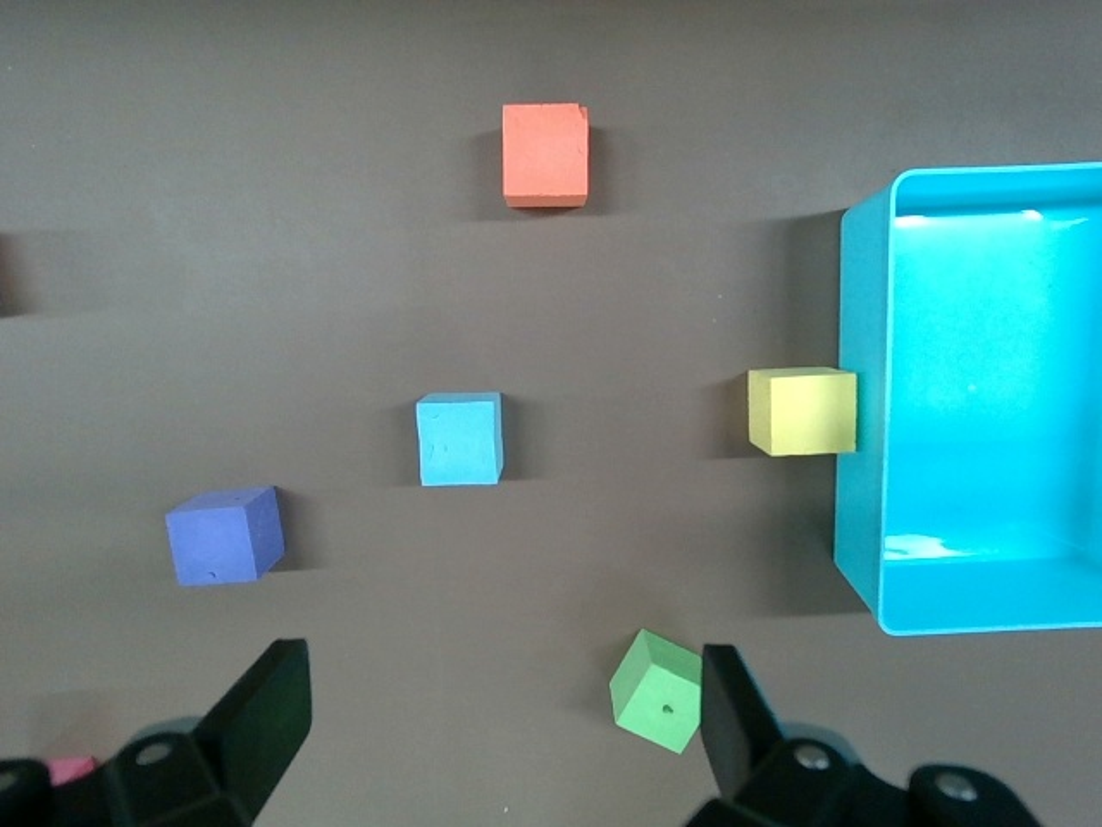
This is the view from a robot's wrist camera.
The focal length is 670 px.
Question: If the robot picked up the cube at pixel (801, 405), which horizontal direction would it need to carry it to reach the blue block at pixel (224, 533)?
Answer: left

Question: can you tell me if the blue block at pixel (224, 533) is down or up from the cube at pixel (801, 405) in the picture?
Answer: down

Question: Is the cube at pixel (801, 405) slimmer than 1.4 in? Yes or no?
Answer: no

